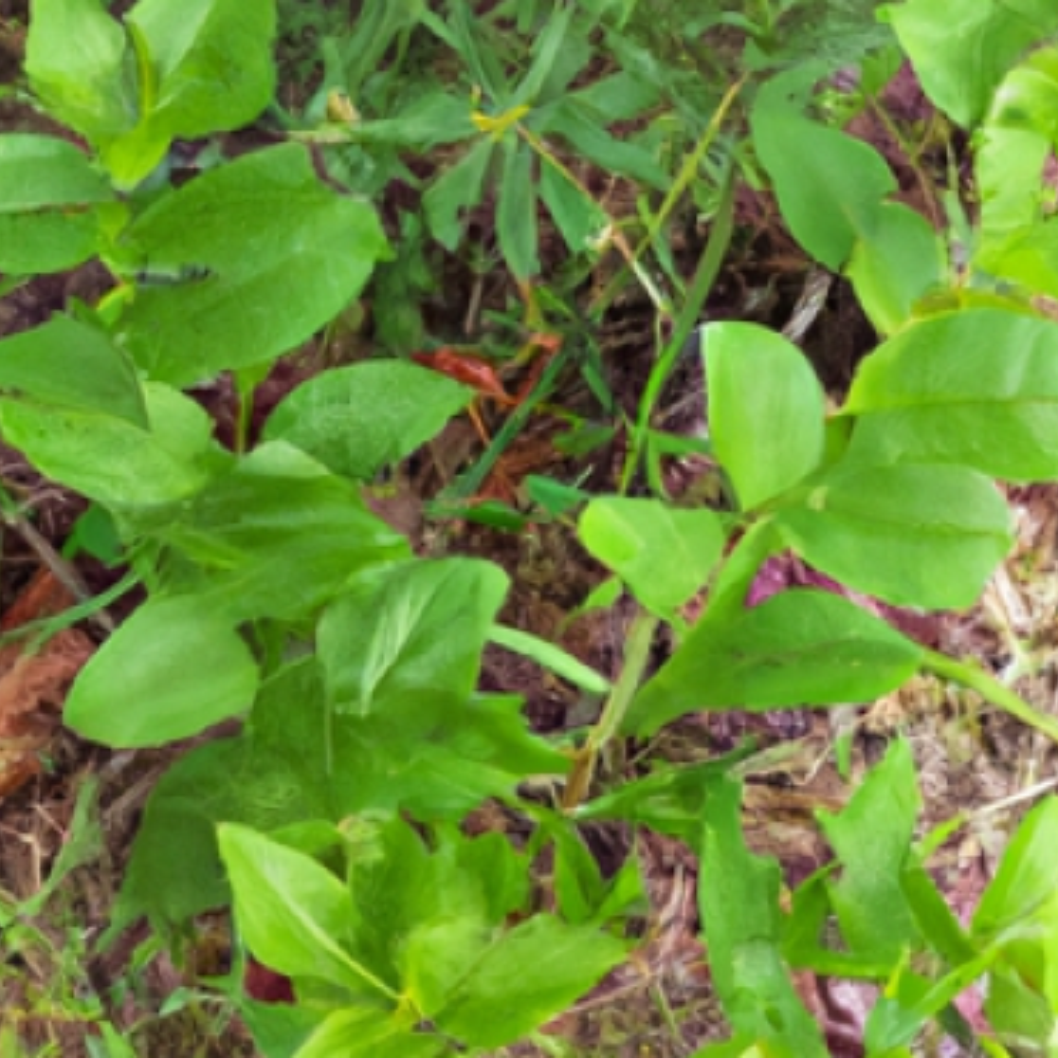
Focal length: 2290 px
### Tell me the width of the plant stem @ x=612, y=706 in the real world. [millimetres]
5 mm.

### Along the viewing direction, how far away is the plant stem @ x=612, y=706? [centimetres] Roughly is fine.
49 cm.

